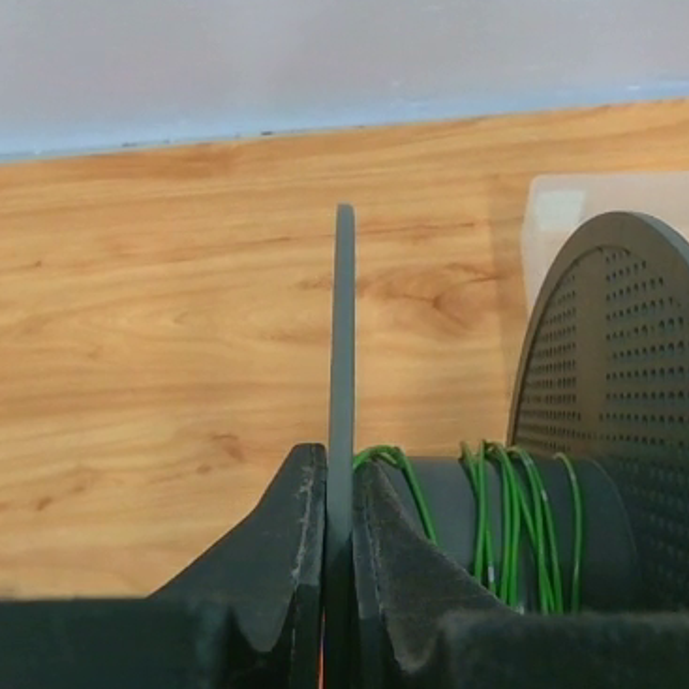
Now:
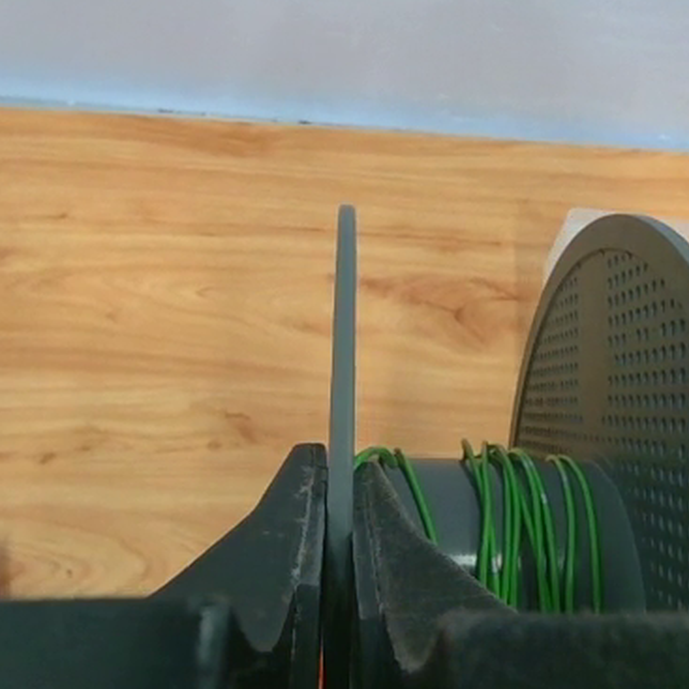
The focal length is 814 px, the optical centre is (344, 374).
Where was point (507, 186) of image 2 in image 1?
[475, 165]
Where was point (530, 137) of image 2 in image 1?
[494, 111]
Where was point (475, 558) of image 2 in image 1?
moved
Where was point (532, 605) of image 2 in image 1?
moved
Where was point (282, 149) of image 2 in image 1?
[244, 164]
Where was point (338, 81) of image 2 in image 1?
[289, 87]
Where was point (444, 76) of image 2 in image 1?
[393, 64]
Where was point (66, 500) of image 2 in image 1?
[65, 542]
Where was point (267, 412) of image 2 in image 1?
[253, 429]
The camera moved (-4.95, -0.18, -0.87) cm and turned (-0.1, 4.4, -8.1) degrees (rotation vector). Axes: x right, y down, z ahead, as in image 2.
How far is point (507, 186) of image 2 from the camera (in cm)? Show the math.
Match in image 1: (475, 165)
Lens distortion: small
With the camera's turn undone = (475, 165) rotated by (0.1, -4.4, 8.1) degrees = (440, 182)
Shift in x = 440 − 507 = -67 px
Pixels from centre = 440 − 344 = 96 px
Depth = (focal length × move right − pixels from centre × move ahead) ÷ shift = (814 × (-4.95) − 96 × (-0.87)) ÷ (-67) = (-4029.3 − (-83.52)) ÷ (-67) = -3945.78 ÷ (-67) = 58.9 cm
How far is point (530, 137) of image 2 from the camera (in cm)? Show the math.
Match in image 1: (494, 111)
Lens distortion: small
With the camera's turn undone = (494, 111) rotated by (0.1, -4.4, 8.1) degrees = (465, 132)
Shift in x = 465 − 530 = -65 px
Pixels from centre = 465 − 344 = 121 px
Depth = (focal length × move right − pixels from centre × move ahead) ÷ shift = (814 × (-4.95) − 121 × (-0.87)) ÷ (-65) = (-4029.3 − (-105.27)) ÷ (-65) = -3924.03 ÷ (-65) = 60.4 cm
